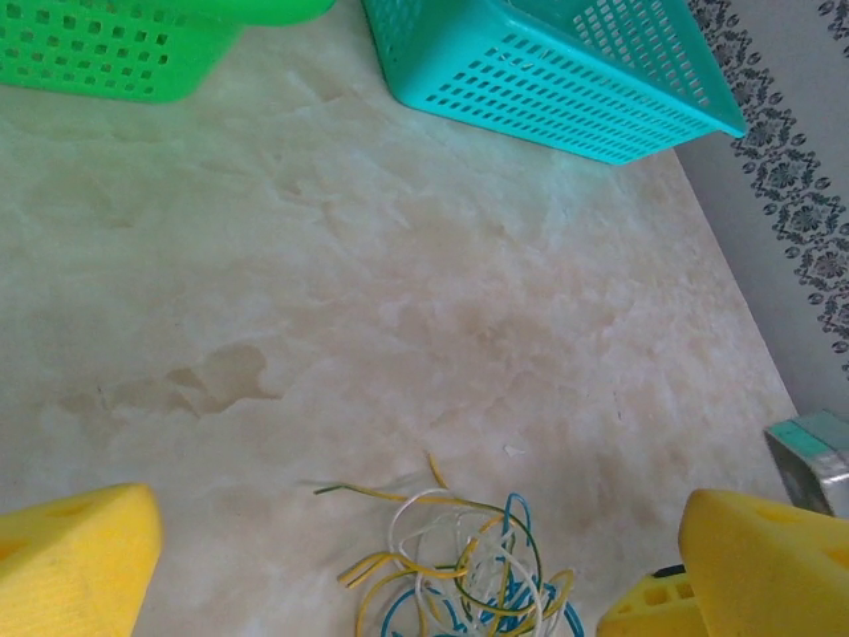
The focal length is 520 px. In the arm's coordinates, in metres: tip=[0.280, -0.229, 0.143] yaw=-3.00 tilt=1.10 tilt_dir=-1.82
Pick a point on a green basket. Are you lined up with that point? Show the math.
Green basket: pixel (142, 52)
Going straight down, the gripper lands at: (203, 560)
Gap right in the image ≈ -0.072 m
Gap up in the image ≈ 0.172 m
Image right, in the arm's axes = (cos(yaw), sin(yaw)) = (cos(-3.00), sin(-3.00)) = (-0.990, -0.141)
Image up, in the arm's axes = (-sin(yaw), cos(yaw)) = (0.141, -0.990)
Move = gap right * image right + gap up * image up = -0.072 * (-0.990, -0.141) + 0.172 * (0.141, -0.990) = (0.096, -0.160) m
Goal = tip + move = (0.280, -0.229) + (0.096, -0.160) = (0.376, -0.389) m
Distance to move = sqrt(0.096^2 + (-0.160)^2) = 0.187 m
Lined up (within 0.02 m)? 0.187 >= 0.02, so no
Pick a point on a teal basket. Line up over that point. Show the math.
Teal basket: pixel (605, 80)
Going straight down, the gripper lands at: (203, 560)
Gap right in the image ≈ 0.169 m
Gap up in the image ≈ 0.290 m
Image right, in the arm's axes = (cos(yaw), sin(yaw)) = (cos(-3.00), sin(-3.00)) = (-0.990, -0.141)
Image up, in the arm's axes = (-sin(yaw), cos(yaw)) = (0.141, -0.990)
Move = gap right * image right + gap up * image up = 0.169 * (-0.990, -0.141) + 0.290 * (0.141, -0.990) = (-0.126, -0.311) m
Goal = tip + move = (0.280, -0.229) + (-0.126, -0.311) = (0.154, -0.540) m
Distance to move = sqrt((-0.126)^2 + (-0.311)^2) = 0.336 m
Already lined up (within 0.02 m)? 0.336 >= 0.02, so no
